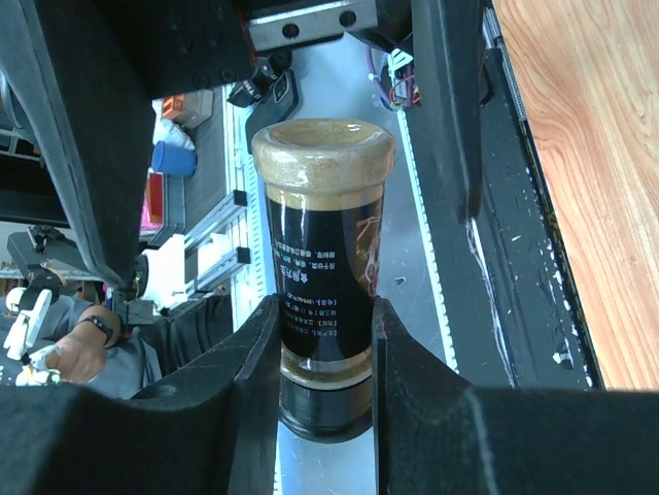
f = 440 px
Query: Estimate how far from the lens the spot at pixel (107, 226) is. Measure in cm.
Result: 11.0 cm
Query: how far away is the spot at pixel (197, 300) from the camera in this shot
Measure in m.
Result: 0.997 m
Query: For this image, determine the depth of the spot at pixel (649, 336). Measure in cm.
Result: 29.3 cm
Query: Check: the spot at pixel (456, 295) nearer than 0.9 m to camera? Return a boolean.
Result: True
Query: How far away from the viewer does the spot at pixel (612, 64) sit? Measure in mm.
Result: 331 mm
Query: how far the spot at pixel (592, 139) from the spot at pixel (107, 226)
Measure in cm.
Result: 35.6 cm
